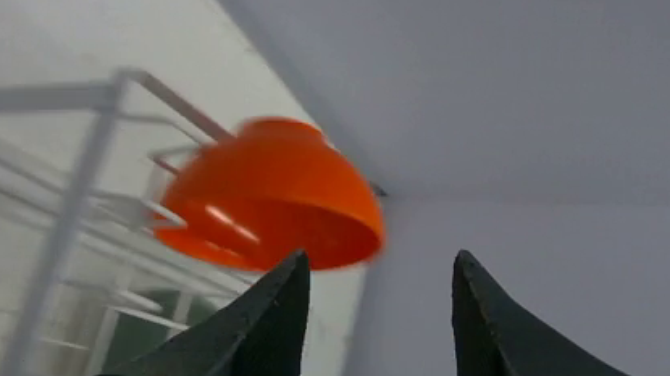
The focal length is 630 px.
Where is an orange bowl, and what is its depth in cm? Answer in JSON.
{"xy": [267, 192], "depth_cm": 26.3}
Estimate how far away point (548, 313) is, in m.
0.963
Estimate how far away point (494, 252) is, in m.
1.030
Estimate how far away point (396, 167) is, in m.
0.984
